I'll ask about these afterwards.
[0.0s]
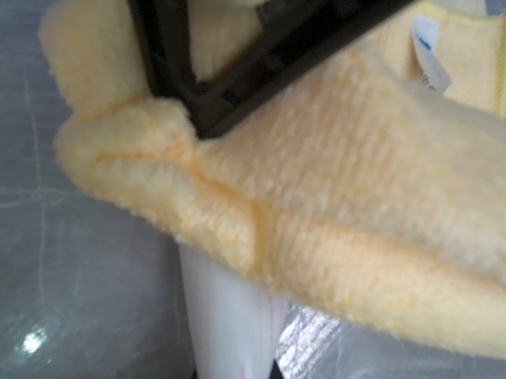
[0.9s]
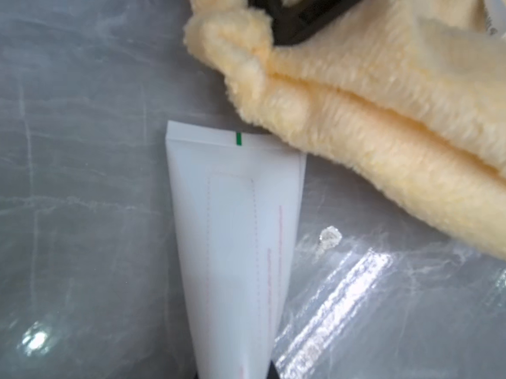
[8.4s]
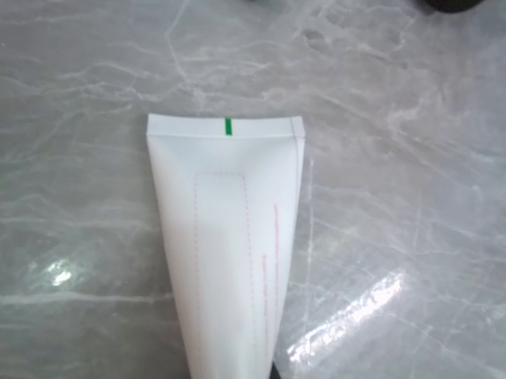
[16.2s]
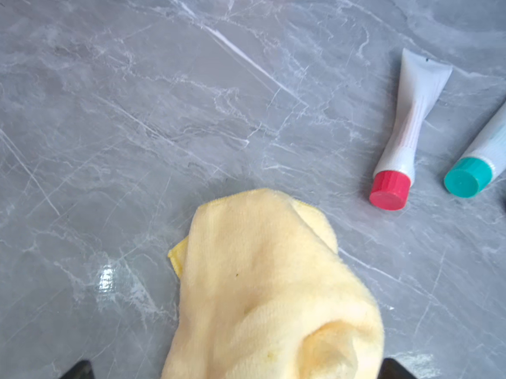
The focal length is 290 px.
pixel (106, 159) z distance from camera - 25.1 cm
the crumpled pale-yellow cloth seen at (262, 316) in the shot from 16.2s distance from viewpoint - 17.1 cm
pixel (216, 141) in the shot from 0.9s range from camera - 10.1 cm
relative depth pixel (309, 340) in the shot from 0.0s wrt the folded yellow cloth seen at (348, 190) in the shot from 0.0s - 4.5 cm
